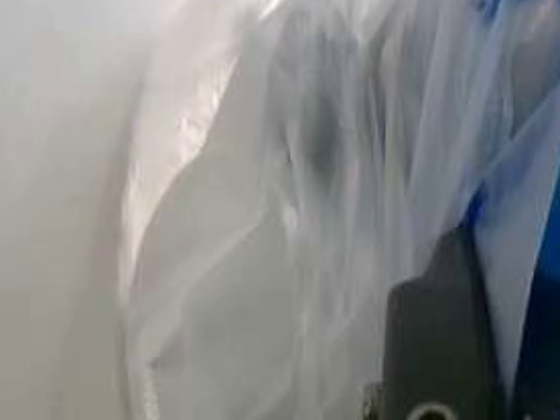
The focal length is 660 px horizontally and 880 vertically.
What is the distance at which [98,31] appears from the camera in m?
0.270

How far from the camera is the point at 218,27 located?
0.822ft

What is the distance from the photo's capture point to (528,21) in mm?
125

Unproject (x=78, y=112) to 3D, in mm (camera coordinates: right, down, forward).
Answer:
(-77, -28, 281)

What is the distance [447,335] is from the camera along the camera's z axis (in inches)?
4.20

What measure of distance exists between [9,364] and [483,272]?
0.258 m

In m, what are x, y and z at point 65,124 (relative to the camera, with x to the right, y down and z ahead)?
(-0.081, -0.024, 0.282)

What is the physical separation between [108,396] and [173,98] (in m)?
0.134

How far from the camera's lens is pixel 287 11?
227mm

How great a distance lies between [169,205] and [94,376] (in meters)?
0.119

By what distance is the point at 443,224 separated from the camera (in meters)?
0.135

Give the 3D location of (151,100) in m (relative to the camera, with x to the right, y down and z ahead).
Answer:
(-0.046, -0.030, 0.259)

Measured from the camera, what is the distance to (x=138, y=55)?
27.4 cm

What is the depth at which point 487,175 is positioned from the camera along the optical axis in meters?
0.129

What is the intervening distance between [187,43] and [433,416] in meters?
0.186

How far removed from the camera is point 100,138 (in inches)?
11.27

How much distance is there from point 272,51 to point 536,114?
0.120 m
